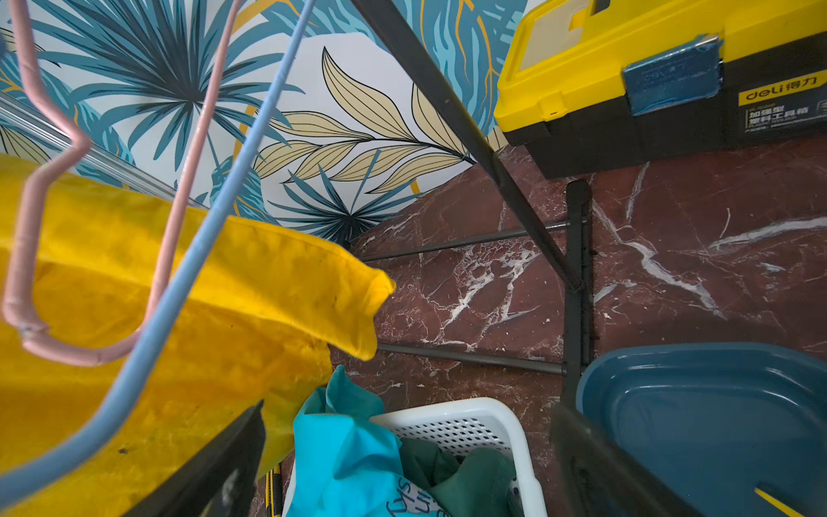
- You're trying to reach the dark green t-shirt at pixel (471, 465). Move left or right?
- right
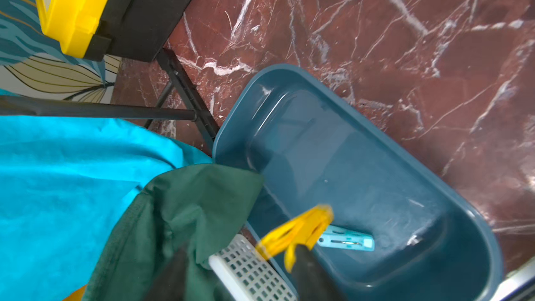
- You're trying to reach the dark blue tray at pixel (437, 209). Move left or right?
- right
